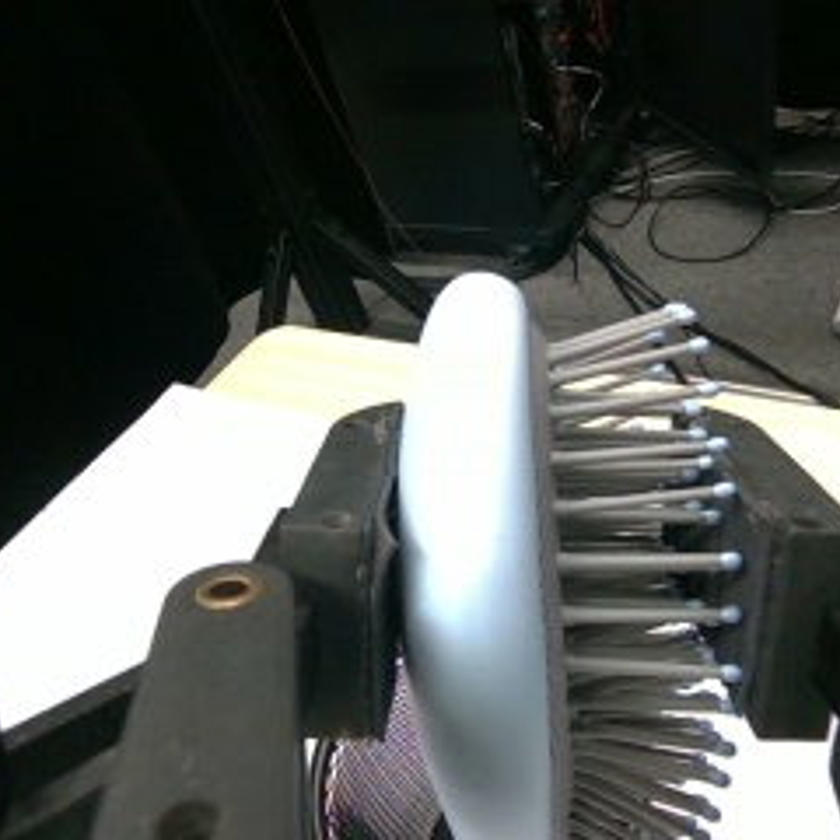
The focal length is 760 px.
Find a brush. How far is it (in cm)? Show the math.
Position in the image: (554, 761)
Endpoints: (404, 556), (736, 556)
Size in the image = 736 - 404 = 332 px
Real size ~ 3.5 cm
Depth = focal length * real size / size in the image = 760 * 3.5 / 332 = 8.0 cm
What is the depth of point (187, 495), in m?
0.446
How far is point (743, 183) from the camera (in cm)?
172.9
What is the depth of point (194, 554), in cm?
40.9
